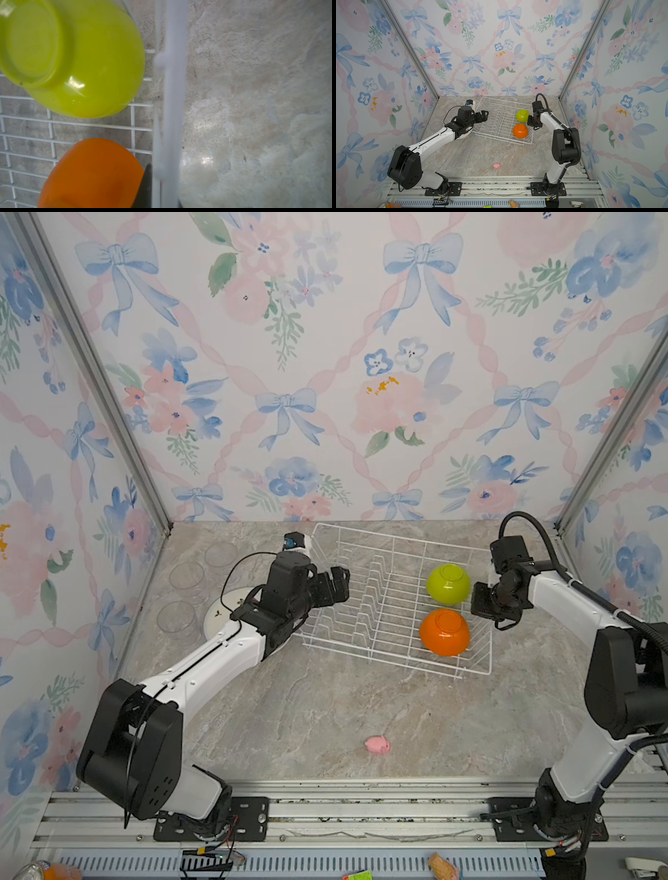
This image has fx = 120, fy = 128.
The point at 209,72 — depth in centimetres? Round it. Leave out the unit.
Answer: 14
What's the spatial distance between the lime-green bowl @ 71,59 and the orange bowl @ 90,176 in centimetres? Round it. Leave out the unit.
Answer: 9
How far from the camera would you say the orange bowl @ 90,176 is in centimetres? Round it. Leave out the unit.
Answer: 10
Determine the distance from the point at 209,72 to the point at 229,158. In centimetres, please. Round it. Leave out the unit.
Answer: 11
